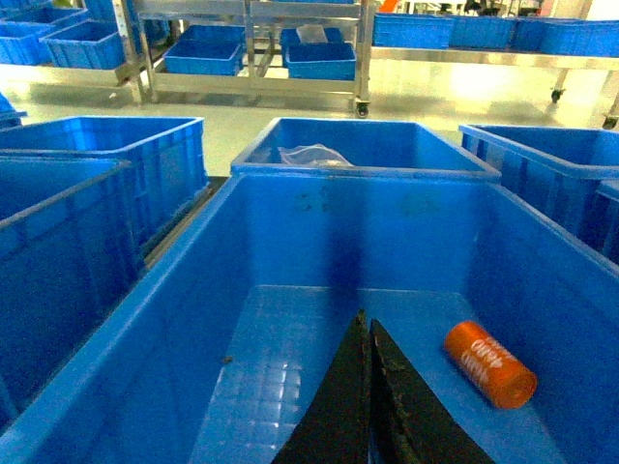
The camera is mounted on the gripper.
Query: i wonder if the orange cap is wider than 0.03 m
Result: Yes
